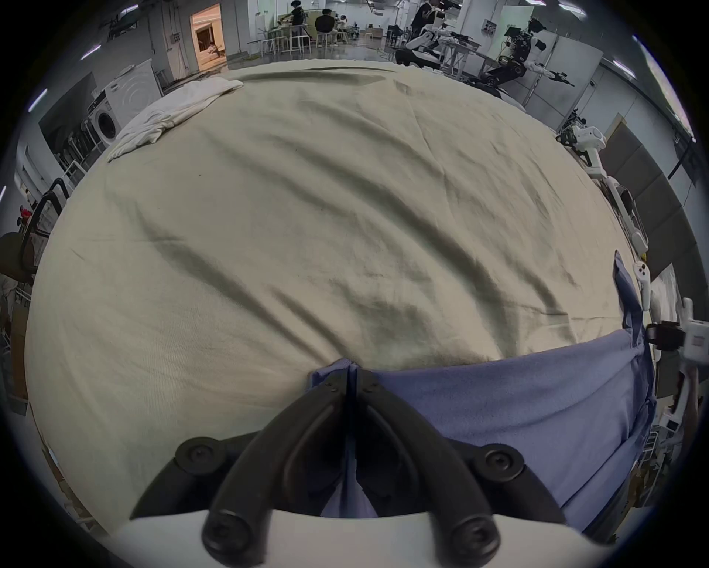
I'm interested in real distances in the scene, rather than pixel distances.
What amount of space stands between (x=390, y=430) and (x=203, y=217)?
160mm

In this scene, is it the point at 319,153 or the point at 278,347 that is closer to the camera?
the point at 278,347

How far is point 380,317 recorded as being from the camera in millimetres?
100

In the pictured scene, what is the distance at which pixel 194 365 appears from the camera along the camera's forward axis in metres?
0.082

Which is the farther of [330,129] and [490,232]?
[330,129]

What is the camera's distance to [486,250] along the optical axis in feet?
0.399

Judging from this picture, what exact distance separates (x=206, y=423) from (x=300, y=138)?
0.702ft

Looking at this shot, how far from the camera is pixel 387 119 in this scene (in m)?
0.178

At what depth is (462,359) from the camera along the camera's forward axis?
0.102 m

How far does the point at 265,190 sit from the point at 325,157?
54 mm

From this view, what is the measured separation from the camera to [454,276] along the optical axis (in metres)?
0.112

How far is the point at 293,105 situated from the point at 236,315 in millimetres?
248

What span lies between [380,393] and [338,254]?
0.071 metres

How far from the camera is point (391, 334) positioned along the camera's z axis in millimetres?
102

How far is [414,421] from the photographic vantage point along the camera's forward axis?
63 millimetres

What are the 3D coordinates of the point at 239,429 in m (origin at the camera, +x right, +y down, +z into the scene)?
(-0.055, 0.069, 0.075)

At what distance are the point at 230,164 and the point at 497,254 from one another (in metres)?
0.217

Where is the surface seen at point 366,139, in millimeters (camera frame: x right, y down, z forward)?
(10, -128, 156)

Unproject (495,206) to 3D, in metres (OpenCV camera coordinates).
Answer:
(0.117, -0.066, 0.141)

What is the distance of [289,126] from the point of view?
0.525 feet

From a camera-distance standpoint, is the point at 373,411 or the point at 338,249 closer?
the point at 373,411

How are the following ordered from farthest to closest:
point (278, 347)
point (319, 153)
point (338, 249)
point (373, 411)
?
point (319, 153) > point (338, 249) > point (278, 347) > point (373, 411)

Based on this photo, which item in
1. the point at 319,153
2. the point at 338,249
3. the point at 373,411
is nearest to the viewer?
the point at 373,411
